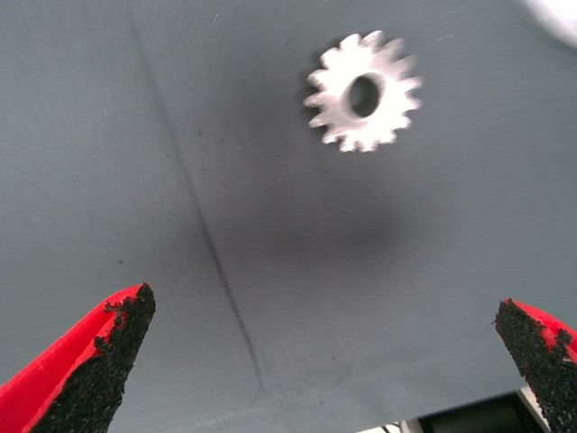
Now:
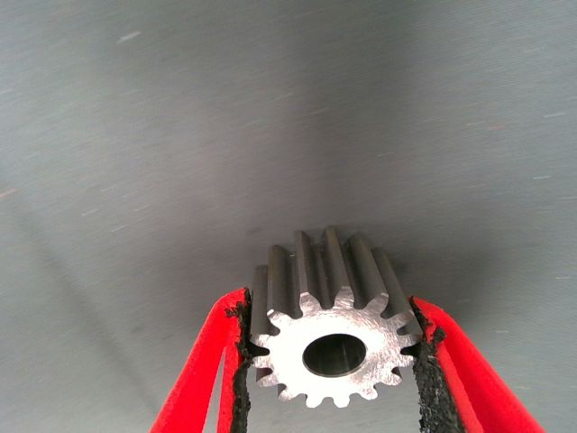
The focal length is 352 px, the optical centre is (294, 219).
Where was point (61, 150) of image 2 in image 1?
out of view
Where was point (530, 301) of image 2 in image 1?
[484, 109]
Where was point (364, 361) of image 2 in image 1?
[380, 98]
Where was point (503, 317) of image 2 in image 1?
[468, 123]
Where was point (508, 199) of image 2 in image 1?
[460, 16]
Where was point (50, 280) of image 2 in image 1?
[152, 80]
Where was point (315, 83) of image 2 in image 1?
out of view
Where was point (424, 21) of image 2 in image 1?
out of view
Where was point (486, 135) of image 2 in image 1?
out of view
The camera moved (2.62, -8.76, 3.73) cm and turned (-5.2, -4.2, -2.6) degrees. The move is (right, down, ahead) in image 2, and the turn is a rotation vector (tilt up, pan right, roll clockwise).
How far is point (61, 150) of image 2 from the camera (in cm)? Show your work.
Same point in image 1: out of view, so can't triangulate
Estimated depth ≈ 8.0 cm
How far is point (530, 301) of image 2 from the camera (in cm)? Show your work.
Same point in image 1: (484, 109)
Lens distortion: small
Corrected for the turn = (484, 109) rotated by (5.2, 4.2, 2.6) degrees = (532, 77)
Shift in y = 77 − 301 = -224 px
Pixels from centre = 77 − 219 = -142 px
Depth = (focal length × move down − pixels from centre × move ahead) / shift = (352 × (-8.76) − (-142) × 3.73) / (-224) = (-3083.52 − (-529.66)) / (-224) = -2553.86 / (-224) = 11.4 cm
